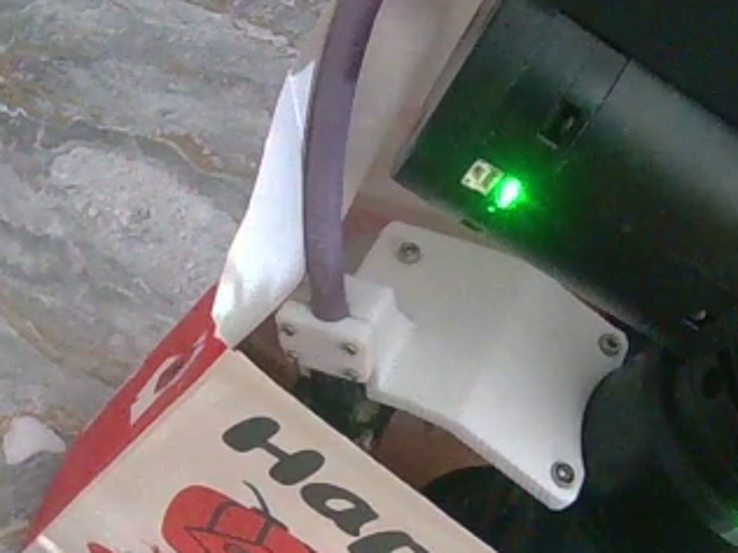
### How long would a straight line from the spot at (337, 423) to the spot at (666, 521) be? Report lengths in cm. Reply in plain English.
7.7 cm

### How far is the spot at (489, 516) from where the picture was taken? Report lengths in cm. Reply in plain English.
Looks like 21.6 cm.

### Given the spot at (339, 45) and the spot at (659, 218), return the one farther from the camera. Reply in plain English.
The spot at (339, 45), it's more distant.

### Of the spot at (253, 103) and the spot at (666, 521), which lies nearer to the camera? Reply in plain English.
That's the spot at (666, 521).

